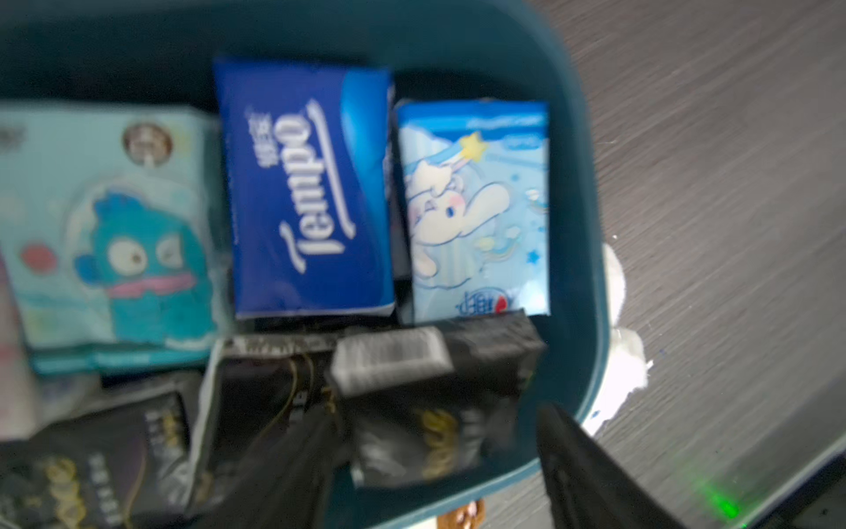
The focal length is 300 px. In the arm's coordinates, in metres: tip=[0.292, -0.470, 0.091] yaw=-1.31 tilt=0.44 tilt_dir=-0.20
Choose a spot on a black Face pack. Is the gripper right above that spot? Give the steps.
Black Face pack: at (101, 471)
Going straight down, the gripper lands at: (403, 344)
Gap right in the picture ≈ -0.102 m
Gap up in the picture ≈ -0.012 m
Picture right, in the arm's axes = (cos(yaw), sin(yaw)) = (cos(-1.31), sin(-1.31)) = (0.258, -0.966)
Picture up, in the arm's axes = (-sin(yaw), cos(yaw)) = (0.966, 0.258)
Move = gap right × picture right + gap up × picture up = -0.102 × (0.258, -0.966) + (-0.012) × (0.966, 0.258) = (-0.038, 0.095) m
Target = tip + move = (0.292, -0.470) + (-0.038, 0.095) = (0.254, -0.375) m
Distance to move = √((-0.038)² + 0.095²) = 0.102 m
Lined up (within 0.02 m)? 0.102 ≥ 0.02, so no
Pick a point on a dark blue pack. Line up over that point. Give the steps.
Dark blue pack: at (304, 116)
Going straight down, the gripper lands at: (403, 344)
Gap right in the picture ≈ -0.037 m
Gap up in the picture ≈ 0.090 m
Picture right, in the arm's axes = (cos(yaw), sin(yaw)) = (cos(-1.31), sin(-1.31)) = (0.258, -0.966)
Picture up, in the arm's axes = (-sin(yaw), cos(yaw)) = (0.966, 0.258)
Move = gap right × picture right + gap up × picture up = -0.037 × (0.258, -0.966) + 0.090 × (0.966, 0.258) = (0.077, 0.059) m
Target = tip + move = (0.292, -0.470) + (0.077, 0.059) = (0.369, -0.411) m
Distance to move = √(0.077² + 0.059²) = 0.097 m
Lined up to begin with (within 0.02 m)? 0.097 ≥ 0.02, so no
